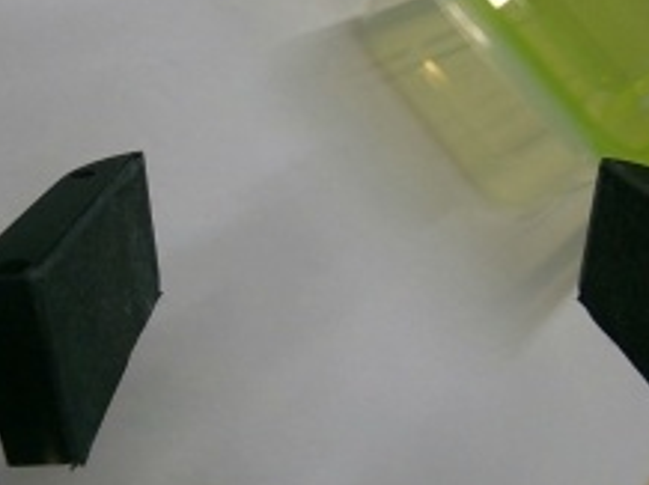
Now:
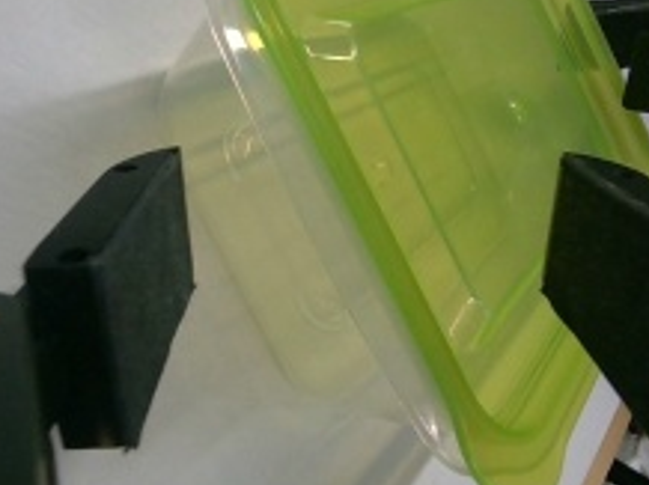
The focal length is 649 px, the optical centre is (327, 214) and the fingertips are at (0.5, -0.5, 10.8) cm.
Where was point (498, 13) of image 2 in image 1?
out of view
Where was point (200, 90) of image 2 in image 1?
[390, 23]
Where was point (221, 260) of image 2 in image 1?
[419, 121]
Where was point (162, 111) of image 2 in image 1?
[364, 37]
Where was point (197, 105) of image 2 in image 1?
[389, 31]
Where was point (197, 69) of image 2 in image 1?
[382, 7]
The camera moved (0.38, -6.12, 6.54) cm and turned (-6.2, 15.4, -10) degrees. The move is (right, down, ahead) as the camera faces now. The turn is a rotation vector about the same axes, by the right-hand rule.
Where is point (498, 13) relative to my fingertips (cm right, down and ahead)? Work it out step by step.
Match in image 1: out of view, so can't triangulate
Depth ≈ 16.9 cm
Right of the camera = (x - centre x) · depth / focal length = (498 - 327) · 16.9 / 649 = 4.5 cm
Down from the camera = (y - centre y) · depth / focal length = (13 - 214) · 16.9 / 649 = -5.2 cm
From the fingertips = (right, down, depth) - fingertips = (4.5, -5.2, 16.9) - (0.5, -0.5, 10.8) = (4.0, -4.7, 6.1) cm
Would the fingertips close on that exact spot? no
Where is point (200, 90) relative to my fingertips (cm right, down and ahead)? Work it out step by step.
Match in image 1: (390, 23)
Lens distortion: small
Corrected for the turn = (390, 23) rotated by (6.2, -15.4, 10) degrees = (254, -58)
Disparity in y = -58 - 90 = -148 px
Pixels from centre = -58 - 214 = -272 px
Depth = (focal length · move down - pixels from centre · move ahead) / disparity = (649 · (-6.12) - (-272) · 6.54) / (-148) = (-3971.88 - (-1778.88)) / (-148) = -2193 / (-148) = 14.8 cm
Right of the camera = (x - centre x) · depth / focal length = (200 - 327) · 14.8 / 649 = -2.9 cm
Down from the camera = (y - centre y) · depth / focal length = (90 - 214) · 14.8 / 649 = -2.8 cm
From the fingertips = (right, down, depth) - fingertips = (-2.9, -2.8, 14.8) - (0.5, -0.5, 10.8) = (-3.4, -2.3, 4.0) cm
Would the fingertips close on that exact spot? no
